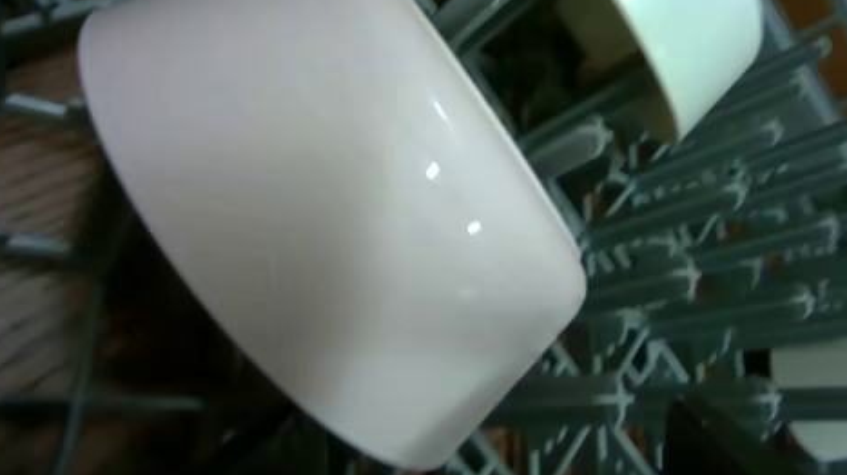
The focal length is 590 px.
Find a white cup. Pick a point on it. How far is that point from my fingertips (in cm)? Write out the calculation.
Where the fingertips would meet: at (492, 424), depth ≈ 9.5 cm
White cup: at (347, 211), depth ≈ 8.4 cm
Forward = object depth - fingertip depth = 8.4 - 9.5 = -1.1 cm
Right of the fingertips ≈ -2.1 cm
Down from the fingertips ≈ -3.4 cm
Straight-line distance = √(forward² + right² + down²) = √((-1.1)² + (-2.1)² + (-3.4)²) = 4.1 cm
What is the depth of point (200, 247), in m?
0.079
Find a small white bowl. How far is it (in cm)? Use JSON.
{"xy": [666, 2], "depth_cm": 19.1}
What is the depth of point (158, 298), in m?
0.171
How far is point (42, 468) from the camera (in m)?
0.145
